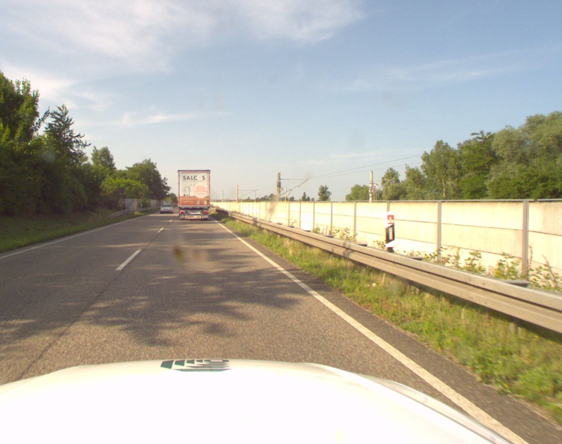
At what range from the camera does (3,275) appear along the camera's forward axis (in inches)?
314

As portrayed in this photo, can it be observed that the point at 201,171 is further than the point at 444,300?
Yes

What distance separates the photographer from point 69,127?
35.1 m

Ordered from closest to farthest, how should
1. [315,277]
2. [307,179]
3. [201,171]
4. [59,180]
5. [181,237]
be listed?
[315,277]
[181,237]
[59,180]
[201,171]
[307,179]

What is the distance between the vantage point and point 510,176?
61.6m

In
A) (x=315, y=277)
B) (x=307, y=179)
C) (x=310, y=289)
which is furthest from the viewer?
(x=307, y=179)

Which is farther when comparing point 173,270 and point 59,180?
point 59,180

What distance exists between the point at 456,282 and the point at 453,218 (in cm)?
1673

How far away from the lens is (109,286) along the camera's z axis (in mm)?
7237

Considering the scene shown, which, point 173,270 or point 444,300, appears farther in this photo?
point 173,270

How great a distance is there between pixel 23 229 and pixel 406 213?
20.8 metres

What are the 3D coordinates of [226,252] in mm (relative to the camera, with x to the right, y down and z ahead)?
(-1786, 918, 12736)

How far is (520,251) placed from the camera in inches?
696

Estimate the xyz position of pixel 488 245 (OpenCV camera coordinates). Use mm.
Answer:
(7951, 881, 19219)

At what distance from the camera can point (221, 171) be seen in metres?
32.2

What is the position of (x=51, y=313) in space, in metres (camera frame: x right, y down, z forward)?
(-3.19, 1.27, 5.32)

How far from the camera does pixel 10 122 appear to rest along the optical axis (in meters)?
22.4

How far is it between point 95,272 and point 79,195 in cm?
2869

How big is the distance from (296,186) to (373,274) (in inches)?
1992

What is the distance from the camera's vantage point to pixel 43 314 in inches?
205

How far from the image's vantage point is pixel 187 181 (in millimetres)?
31582

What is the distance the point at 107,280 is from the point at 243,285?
103 inches

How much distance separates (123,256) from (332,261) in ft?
18.4
